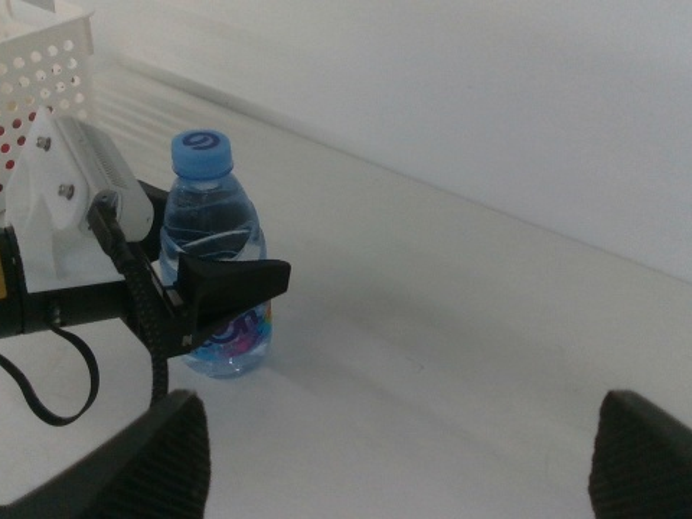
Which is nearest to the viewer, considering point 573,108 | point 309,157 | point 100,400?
point 100,400

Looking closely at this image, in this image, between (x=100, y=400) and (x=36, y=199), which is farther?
(x=100, y=400)

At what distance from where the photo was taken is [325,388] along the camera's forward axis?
43.7cm

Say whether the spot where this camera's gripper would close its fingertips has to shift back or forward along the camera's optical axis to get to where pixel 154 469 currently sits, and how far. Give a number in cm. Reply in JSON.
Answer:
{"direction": "back", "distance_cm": 2.4}

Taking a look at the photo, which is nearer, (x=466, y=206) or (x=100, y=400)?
(x=100, y=400)

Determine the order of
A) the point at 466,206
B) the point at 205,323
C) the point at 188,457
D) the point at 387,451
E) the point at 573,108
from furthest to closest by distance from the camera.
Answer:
the point at 466,206
the point at 573,108
the point at 387,451
the point at 205,323
the point at 188,457

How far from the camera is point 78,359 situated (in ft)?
1.490

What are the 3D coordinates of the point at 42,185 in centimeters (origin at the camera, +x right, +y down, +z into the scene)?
(-14.4, -3.5, 31.8)

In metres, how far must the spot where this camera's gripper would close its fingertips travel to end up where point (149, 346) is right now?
0.238

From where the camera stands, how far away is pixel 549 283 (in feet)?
1.703

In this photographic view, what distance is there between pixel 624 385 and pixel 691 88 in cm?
22.0

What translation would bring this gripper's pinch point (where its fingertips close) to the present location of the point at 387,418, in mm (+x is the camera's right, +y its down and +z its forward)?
(15, 71, 301)

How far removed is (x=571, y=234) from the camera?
1.934 ft

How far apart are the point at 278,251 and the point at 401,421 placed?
191 mm

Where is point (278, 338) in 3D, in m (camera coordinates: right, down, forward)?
(-0.048, 0.057, 0.471)

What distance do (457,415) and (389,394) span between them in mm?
47

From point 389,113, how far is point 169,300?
366mm

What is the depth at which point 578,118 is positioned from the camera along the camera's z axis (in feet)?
1.730

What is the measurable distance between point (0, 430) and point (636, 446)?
1.345 ft

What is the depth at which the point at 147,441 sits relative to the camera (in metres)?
0.094

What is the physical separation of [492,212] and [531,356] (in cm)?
17.0

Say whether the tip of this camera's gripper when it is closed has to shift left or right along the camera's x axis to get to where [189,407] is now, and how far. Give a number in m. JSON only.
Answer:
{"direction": "left", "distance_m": 0.036}

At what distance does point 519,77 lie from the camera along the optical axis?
53.8cm

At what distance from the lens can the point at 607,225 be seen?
1.851 feet

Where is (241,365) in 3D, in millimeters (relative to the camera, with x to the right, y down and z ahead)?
(-68, 69, 431)

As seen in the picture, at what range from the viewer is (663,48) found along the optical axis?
0.462m
